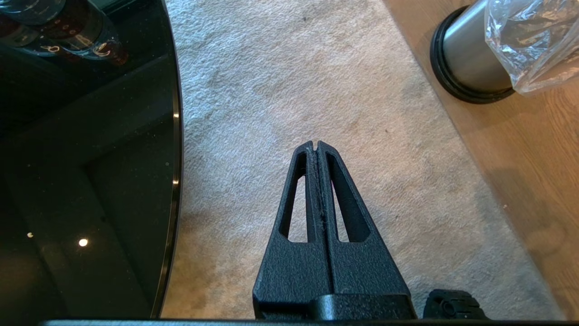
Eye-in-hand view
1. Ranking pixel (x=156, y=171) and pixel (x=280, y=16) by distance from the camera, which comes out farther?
pixel (x=280, y=16)
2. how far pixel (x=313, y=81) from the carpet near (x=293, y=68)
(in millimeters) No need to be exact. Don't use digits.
fifty-three millimetres
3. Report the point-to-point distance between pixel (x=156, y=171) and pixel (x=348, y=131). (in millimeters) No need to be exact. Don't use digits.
five hundred sixteen millimetres
